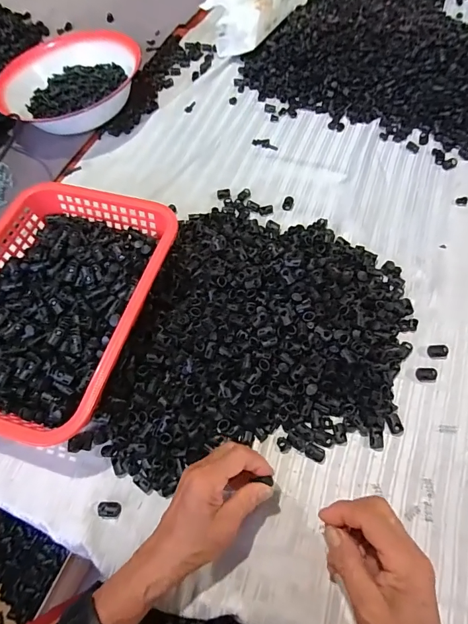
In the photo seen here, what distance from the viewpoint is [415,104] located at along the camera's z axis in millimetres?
622

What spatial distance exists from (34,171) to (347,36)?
1.864 ft

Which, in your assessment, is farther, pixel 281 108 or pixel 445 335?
pixel 281 108

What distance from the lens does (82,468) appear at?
15.93 inches

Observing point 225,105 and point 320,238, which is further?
point 225,105

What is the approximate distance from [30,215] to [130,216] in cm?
13.0

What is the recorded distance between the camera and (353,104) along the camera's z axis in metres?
0.64

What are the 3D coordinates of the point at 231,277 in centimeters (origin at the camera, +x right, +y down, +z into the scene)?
(-0.3, -4.0, 45.0)

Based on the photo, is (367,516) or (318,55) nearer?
(367,516)

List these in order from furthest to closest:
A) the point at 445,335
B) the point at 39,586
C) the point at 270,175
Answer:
1. the point at 39,586
2. the point at 270,175
3. the point at 445,335

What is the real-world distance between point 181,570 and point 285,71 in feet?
2.42

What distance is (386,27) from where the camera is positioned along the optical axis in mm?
645

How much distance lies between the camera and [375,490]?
385 mm

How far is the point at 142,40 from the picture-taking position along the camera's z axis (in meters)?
0.79

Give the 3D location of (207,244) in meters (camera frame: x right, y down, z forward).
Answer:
(-0.034, -0.086, 0.490)

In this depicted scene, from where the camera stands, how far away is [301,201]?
1.868ft

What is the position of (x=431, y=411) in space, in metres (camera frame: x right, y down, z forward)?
(0.213, 0.108, 0.419)

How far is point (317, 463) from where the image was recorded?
15.63 inches

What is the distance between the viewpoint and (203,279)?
45.6 centimetres

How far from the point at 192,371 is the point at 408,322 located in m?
0.26

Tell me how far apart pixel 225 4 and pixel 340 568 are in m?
0.87

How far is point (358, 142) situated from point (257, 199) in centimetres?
19.7

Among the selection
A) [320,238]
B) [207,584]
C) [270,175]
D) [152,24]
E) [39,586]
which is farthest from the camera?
[152,24]
